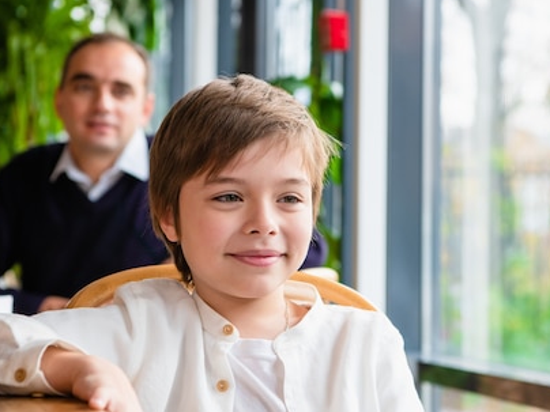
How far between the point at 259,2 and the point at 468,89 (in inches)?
72.4

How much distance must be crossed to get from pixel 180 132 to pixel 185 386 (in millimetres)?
323

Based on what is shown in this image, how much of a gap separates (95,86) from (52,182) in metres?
0.28

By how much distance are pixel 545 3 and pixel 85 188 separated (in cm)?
129

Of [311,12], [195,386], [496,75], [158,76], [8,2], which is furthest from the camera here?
[158,76]

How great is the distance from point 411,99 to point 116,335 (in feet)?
7.70

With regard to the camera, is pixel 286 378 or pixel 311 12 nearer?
pixel 286 378

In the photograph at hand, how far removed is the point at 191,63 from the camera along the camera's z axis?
19.9 feet

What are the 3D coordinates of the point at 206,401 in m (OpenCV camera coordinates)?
(-0.08, 0.23, 1.42)

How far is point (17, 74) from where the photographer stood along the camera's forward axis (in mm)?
5329

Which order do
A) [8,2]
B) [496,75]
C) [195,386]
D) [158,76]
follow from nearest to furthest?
1. [195,386]
2. [496,75]
3. [8,2]
4. [158,76]

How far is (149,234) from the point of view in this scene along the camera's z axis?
304cm

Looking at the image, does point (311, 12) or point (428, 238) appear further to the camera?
point (311, 12)

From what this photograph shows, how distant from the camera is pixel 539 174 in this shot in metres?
3.05

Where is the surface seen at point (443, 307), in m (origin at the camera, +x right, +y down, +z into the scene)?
(0.52, 0.31, 3.63)

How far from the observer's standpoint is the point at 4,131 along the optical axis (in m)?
5.44

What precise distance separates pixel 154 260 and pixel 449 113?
1.09 m

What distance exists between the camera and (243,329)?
1519mm

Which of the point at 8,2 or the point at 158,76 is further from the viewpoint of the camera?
the point at 158,76

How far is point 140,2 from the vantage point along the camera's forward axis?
20.2 ft

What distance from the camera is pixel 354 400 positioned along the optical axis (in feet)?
4.79

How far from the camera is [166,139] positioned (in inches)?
60.8

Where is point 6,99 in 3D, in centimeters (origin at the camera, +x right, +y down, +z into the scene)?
(-122, -48, 540)
